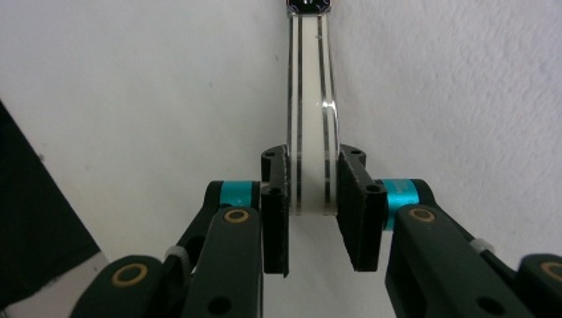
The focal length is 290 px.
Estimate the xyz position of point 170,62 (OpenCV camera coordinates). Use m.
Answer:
(-0.051, -0.045, 0.134)

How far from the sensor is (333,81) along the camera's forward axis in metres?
0.096

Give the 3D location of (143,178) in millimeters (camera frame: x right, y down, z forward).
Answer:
(-64, 9, 135)

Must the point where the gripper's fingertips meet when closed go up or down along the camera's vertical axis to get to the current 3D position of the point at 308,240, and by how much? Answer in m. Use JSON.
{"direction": "down", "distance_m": 0.028}

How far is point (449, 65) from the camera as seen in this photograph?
0.370 feet

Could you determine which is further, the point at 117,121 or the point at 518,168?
the point at 117,121

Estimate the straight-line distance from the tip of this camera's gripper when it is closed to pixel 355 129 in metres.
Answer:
0.029

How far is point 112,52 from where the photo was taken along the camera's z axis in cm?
13.9

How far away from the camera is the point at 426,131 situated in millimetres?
114

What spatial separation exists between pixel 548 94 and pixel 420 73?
0.045 meters

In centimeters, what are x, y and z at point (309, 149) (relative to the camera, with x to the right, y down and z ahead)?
(0.9, -0.3, 8.8)

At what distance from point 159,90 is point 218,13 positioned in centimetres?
4.4

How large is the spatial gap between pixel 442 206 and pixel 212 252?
9.6 centimetres

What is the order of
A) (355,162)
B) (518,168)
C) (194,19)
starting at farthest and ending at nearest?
(194,19)
(518,168)
(355,162)

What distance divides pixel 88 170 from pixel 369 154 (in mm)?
132

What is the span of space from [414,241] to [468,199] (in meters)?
0.071

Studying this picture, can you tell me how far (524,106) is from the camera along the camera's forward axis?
108 millimetres

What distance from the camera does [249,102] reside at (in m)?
0.127

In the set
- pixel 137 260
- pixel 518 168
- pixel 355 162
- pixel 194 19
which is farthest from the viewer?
pixel 194 19

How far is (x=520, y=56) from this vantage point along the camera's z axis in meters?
0.108

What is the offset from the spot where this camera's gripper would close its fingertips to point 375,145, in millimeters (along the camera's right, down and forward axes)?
(30, -12, 4)

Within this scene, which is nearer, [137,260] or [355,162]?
[137,260]

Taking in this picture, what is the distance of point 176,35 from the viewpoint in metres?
0.134

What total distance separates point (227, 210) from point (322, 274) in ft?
0.230

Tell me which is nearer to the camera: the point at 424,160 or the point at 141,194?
the point at 424,160

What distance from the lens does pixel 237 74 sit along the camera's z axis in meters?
0.128

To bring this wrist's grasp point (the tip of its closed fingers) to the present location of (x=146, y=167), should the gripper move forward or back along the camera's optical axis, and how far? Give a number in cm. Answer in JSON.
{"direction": "forward", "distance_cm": 2.2}
